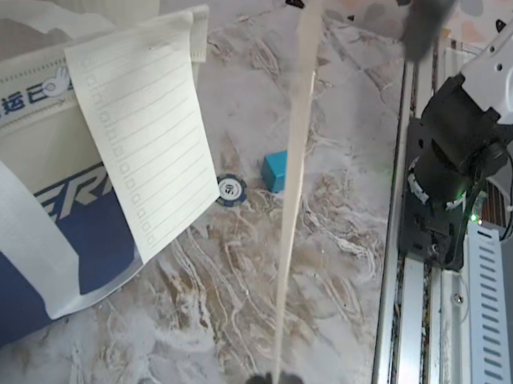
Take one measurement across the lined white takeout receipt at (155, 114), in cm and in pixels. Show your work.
Actual size ≈ 12.3 cm
Endpoints: (127, 29), (191, 223)
Size in pixels = √((191 − 127)² + (223 − 29)²) = 204 px
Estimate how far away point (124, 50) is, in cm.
24.2
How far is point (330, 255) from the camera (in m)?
0.489
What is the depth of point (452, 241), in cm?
51.0
